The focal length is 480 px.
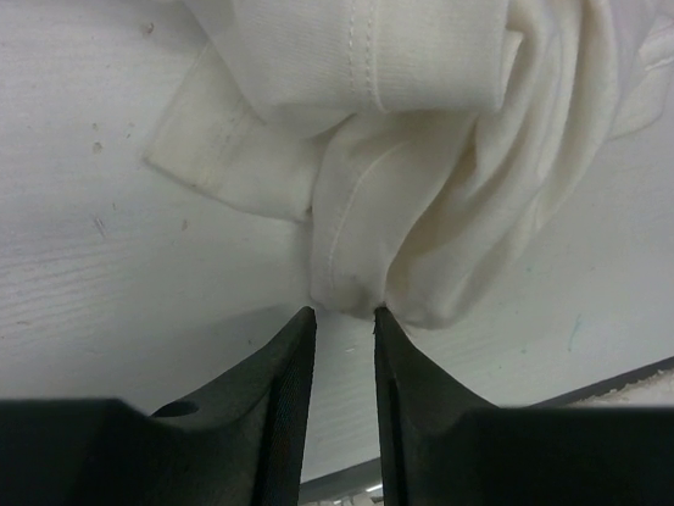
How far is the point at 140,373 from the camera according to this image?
0.16 metres

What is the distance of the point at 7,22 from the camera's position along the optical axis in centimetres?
13.2

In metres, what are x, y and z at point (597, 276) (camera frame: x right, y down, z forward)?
(0.115, 0.010, 0.202)

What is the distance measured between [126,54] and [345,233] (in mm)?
81

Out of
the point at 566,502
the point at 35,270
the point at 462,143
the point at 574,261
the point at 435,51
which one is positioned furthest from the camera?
the point at 574,261

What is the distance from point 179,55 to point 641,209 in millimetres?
194

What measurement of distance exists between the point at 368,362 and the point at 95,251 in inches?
3.96

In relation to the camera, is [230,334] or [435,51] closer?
[435,51]

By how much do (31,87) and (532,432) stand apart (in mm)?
154

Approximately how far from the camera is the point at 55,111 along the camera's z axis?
13.9 cm

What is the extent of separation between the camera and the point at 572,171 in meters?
0.11

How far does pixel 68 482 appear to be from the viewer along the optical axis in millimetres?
33

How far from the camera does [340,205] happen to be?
0.440 feet

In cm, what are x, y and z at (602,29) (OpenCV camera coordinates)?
(5.6, -4.7, 9.8)

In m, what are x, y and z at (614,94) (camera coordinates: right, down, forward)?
(0.062, -0.035, 0.102)

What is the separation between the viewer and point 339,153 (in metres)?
0.13

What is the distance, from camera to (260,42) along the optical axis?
0.10m

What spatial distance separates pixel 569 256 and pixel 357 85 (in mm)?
144

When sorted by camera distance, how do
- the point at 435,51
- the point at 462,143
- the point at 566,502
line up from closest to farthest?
the point at 566,502
the point at 435,51
the point at 462,143

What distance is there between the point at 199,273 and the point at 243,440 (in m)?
0.10

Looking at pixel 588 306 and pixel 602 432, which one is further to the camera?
pixel 588 306

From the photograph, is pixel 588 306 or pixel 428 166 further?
pixel 588 306

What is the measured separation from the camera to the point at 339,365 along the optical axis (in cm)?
17.7
